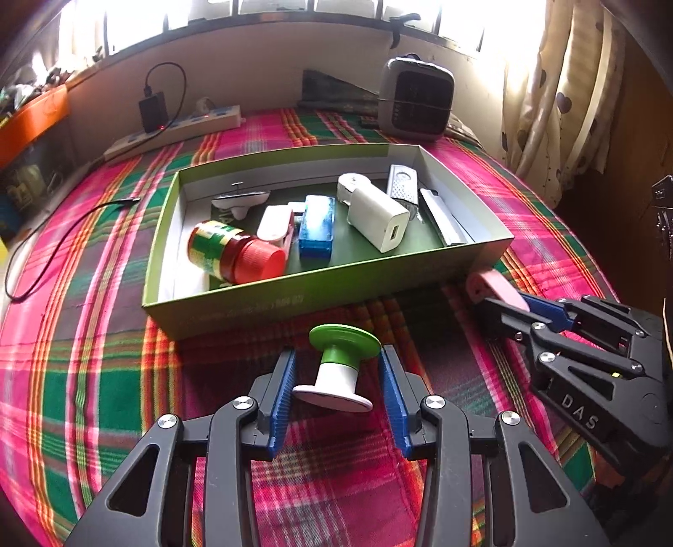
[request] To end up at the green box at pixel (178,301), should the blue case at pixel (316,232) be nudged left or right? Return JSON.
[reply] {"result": "left"}
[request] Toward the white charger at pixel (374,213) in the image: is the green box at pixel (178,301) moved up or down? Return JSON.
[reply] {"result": "up"}
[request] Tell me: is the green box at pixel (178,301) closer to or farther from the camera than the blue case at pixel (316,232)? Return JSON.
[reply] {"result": "closer"}
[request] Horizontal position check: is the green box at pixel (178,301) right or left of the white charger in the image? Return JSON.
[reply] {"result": "left"}
